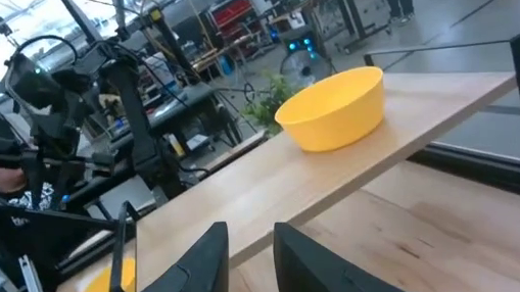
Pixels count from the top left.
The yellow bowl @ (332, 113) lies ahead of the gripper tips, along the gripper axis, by 22 centimeters.
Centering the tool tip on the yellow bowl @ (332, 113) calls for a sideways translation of 10 centimeters right.
